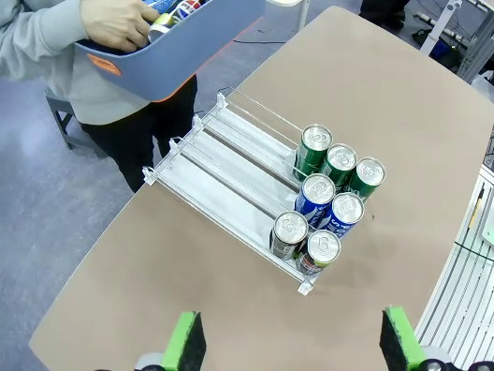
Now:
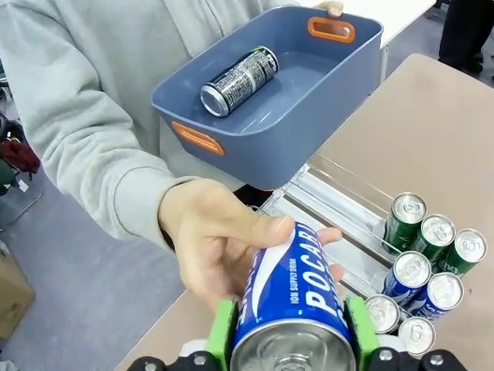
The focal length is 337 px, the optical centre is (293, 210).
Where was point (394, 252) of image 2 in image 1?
[303, 178]
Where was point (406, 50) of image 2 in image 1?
[328, 3]
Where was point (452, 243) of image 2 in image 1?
[354, 168]
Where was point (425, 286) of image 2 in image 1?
[330, 203]
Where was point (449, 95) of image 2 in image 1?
[363, 45]
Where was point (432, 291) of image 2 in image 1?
[336, 208]
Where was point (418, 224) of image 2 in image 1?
[324, 151]
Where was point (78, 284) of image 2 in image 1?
[3, 238]
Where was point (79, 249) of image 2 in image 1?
[2, 202]
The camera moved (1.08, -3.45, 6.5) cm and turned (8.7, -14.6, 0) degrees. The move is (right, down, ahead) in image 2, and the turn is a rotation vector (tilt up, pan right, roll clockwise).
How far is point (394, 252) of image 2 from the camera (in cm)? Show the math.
In image 1: (303, 178)
Lens distortion: small
Without the rotation = (303, 178) rotated by (-8.7, 14.6, 0) degrees = (392, 229)
Disparity in y = 229 − 252 = -23 px
Pixels from centre = 229 − 210 = 19 px
Depth = (focal length × move down − pixels from centre × move ahead) / disparity = (337 × (-3.45) − 19 × 6.5) / (-23) = (-1162.65 − 123.5) / (-23) = -1286.15 / (-23) = 55.9 cm
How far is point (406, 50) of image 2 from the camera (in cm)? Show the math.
In image 1: (328, 3)
Lens distortion: too large to triangulate
Depth ≈ 226.4 cm
